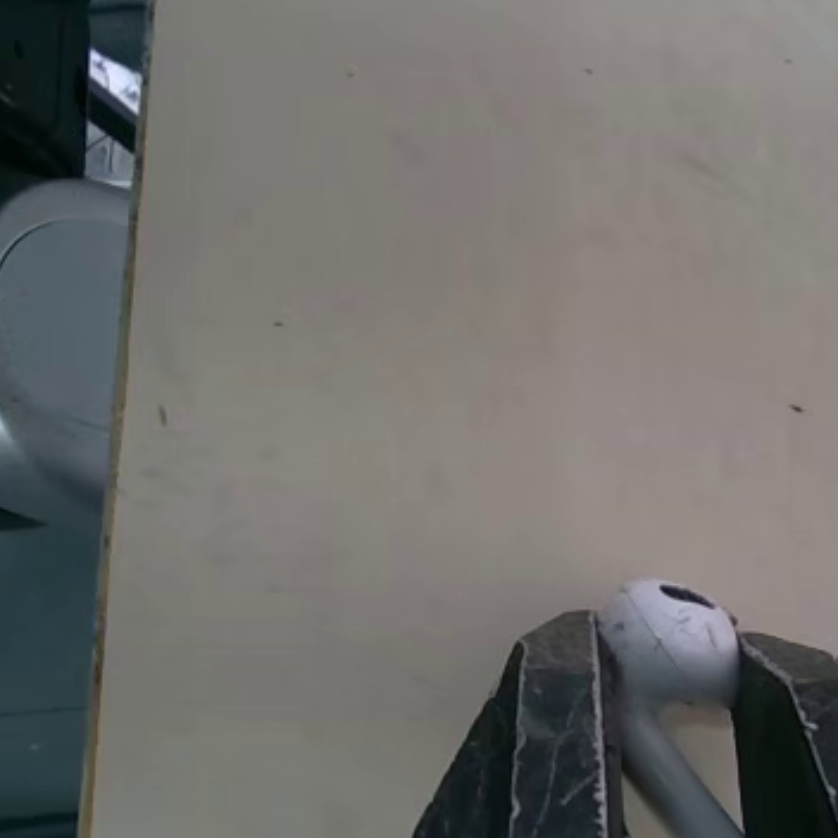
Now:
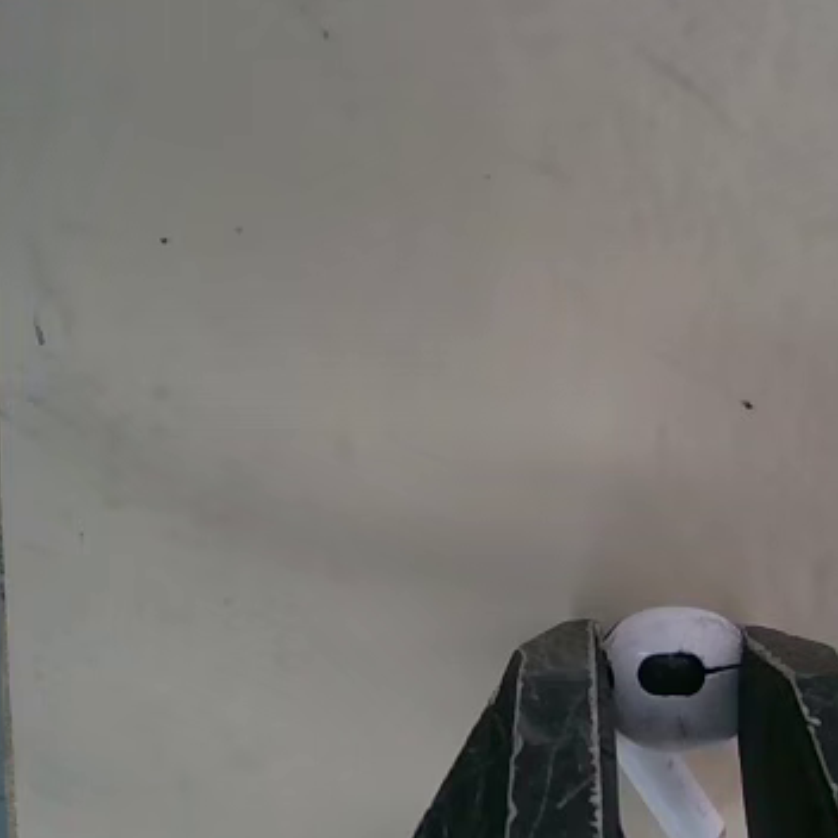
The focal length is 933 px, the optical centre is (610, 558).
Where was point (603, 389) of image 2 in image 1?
[664, 404]
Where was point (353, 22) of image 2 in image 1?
[438, 151]
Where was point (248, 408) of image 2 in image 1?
[345, 457]
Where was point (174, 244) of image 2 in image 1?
[286, 325]
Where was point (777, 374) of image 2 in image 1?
[813, 376]
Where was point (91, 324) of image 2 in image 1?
[207, 400]
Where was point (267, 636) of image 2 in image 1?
[356, 684]
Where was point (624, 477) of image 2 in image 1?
[692, 480]
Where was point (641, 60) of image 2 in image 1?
[664, 154]
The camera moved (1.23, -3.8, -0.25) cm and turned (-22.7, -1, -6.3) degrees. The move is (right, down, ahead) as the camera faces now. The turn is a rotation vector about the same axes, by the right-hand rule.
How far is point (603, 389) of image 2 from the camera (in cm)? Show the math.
In image 1: (664, 404)
Lens distortion: small
Without the rotation = (664, 404) rotated by (22.7, 1, 6.3) degrees = (733, -17)
Disparity in y = -17 − 389 = -406 px
Pixels from centre = -17 − 558 = -575 px
Depth = (focal length × move down − pixels from centre × move ahead) ÷ disparity = (933 × (-3.8) − (-575) × (-0.25)) ÷ (-406) = (-3545.4 − 143.75) ÷ (-406) = -3689.15 ÷ (-406) = 9.1 cm
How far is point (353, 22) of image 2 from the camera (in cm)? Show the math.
In image 1: (438, 151)
Lens distortion: small
Without the rotation = (438, 151) rotated by (22.7, 1, 6.3) degrees = (487, -438)
Disparity in y = -438 − 22 = -460 px
Pixels from centre = -438 − 558 = -996 px
Depth = (focal length × move down − pixels from centre × move ahead) ÷ disparity = (933 × (-3.8) − (-996) × (-0.25)) ÷ (-460) = (-3545.4 − 249) ÷ (-460) = -3794.4 ÷ (-460) = 8.2 cm
